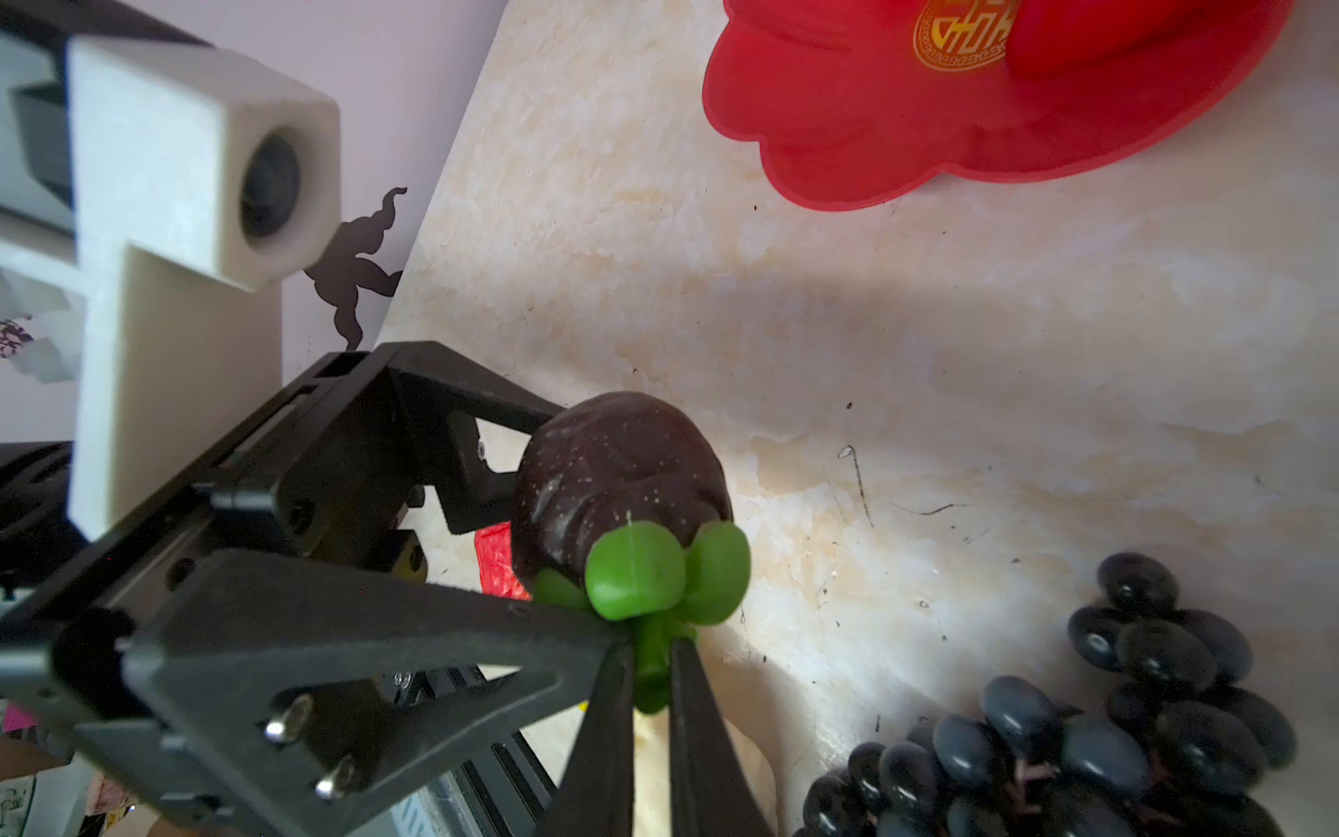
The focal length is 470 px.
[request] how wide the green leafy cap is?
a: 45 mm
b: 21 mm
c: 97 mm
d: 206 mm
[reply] b
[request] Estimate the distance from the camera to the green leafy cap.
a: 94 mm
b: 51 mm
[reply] a
